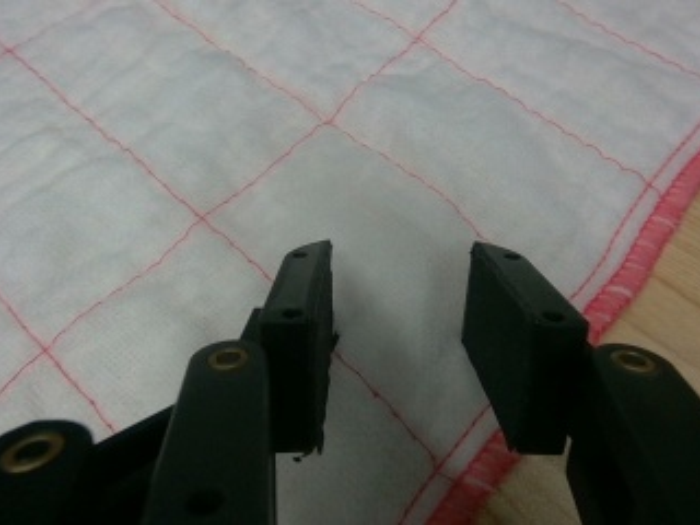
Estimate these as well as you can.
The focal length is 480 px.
Input: The hem at (687, 187) — depth? Answer in a sentence.
Output: The estimated depth of the hem at (687, 187) from the camera is 12.7 cm.
Input: closer to camera: the point at (84, 42) or the point at (36, 206)? Answer in a sentence.
Output: Comparing the point at (84, 42) with the point at (36, 206), the nearer to the camera is the point at (36, 206).
Input: Is the camera more than 5 cm away from the point at (628, 230)? (yes/no)
Output: Yes
Input: Work out how much farther the point at (418, 29) lies from the camera than the point at (313, 252) does. Answer in a sentence.
Output: The additional distance from the camera to the point at (418, 29), beyond the point at (313, 252), is 6.4 cm.
